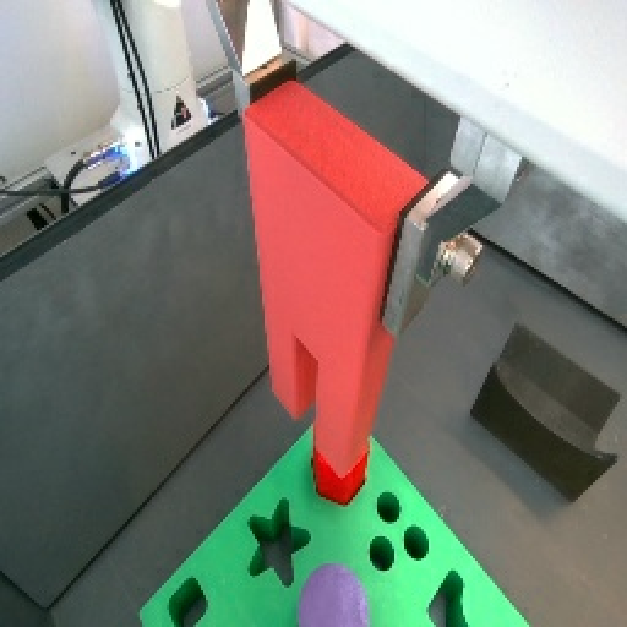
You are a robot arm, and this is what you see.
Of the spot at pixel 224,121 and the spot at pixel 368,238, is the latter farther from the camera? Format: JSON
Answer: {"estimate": false}
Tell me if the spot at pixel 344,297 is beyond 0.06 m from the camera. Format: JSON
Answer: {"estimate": true}
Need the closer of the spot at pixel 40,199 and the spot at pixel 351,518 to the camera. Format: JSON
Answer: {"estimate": "spot at pixel 351,518"}
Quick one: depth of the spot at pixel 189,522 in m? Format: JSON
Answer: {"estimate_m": 0.391}
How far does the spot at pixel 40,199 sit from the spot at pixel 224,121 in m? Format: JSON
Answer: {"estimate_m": 0.429}
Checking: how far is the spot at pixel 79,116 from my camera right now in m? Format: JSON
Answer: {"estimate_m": 0.787}
